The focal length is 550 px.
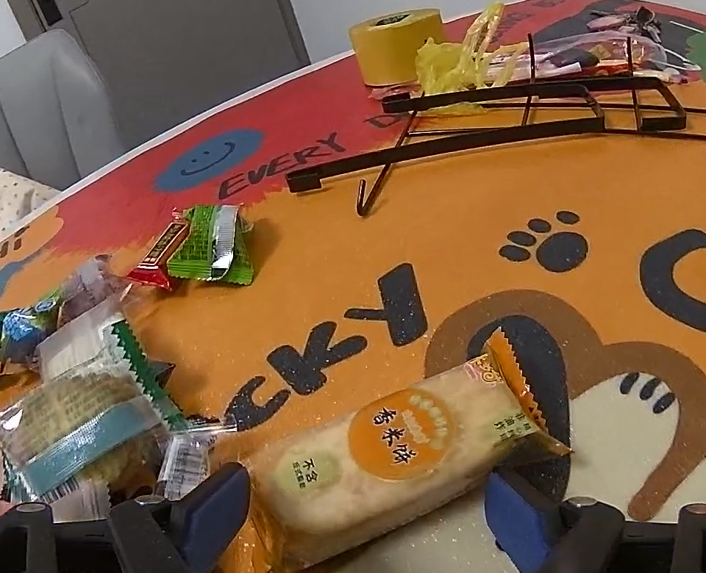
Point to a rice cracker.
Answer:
(389, 468)

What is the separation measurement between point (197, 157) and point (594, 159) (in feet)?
0.995

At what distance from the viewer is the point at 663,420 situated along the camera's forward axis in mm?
157

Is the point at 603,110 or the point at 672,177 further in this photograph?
the point at 603,110

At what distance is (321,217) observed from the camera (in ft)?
0.997

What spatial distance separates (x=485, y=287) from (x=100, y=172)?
0.429 m

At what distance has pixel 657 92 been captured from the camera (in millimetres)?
325

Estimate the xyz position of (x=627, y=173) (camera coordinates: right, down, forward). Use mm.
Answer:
(145, -64, 265)

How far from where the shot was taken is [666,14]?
481 millimetres

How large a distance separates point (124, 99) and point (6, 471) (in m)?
1.799

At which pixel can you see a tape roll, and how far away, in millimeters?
(395, 44), 411 millimeters

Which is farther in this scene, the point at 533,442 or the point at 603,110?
the point at 603,110

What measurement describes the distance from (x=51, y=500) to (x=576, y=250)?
0.784 ft

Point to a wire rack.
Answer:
(530,115)

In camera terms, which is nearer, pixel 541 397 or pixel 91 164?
pixel 541 397

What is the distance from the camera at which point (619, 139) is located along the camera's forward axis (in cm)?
29.2

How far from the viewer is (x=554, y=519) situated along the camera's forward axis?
0.298ft

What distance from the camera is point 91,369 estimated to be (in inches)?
8.31

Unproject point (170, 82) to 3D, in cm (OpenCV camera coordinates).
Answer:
(-62.5, -71.7, 175.0)

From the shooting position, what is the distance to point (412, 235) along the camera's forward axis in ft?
0.881
